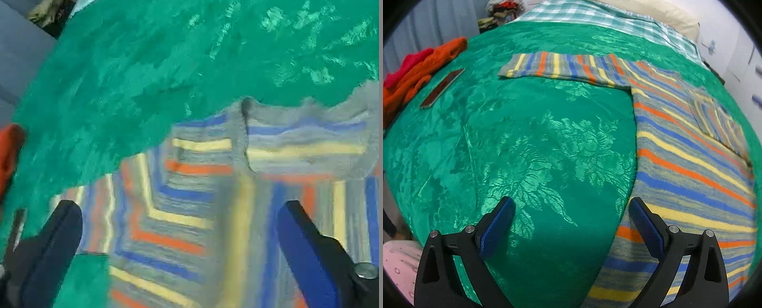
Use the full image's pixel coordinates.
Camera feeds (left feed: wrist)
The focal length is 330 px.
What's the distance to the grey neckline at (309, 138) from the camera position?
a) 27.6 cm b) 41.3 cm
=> a
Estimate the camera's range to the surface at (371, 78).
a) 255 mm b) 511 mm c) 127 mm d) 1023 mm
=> a
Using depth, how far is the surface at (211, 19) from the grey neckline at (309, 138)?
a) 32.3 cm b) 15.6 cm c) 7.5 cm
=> a
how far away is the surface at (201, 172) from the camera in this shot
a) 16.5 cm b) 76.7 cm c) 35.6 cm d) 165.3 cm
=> c
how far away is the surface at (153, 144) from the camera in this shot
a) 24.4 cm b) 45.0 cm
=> b
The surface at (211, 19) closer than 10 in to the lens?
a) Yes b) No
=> b
